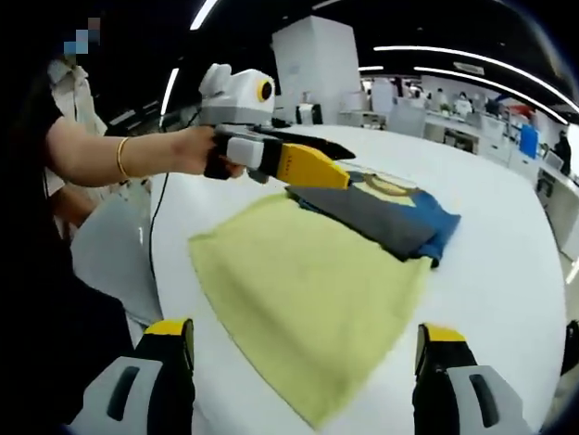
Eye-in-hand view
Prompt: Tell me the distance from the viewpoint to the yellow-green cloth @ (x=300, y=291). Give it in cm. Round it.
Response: About 23 cm

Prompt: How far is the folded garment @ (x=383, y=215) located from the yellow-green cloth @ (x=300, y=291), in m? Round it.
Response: About 0.20 m

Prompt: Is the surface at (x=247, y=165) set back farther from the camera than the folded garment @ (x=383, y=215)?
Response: No

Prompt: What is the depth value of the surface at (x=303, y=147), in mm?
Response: About 131 mm

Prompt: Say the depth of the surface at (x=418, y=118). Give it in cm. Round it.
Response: About 137 cm

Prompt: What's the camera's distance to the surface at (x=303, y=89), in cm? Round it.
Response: About 271 cm

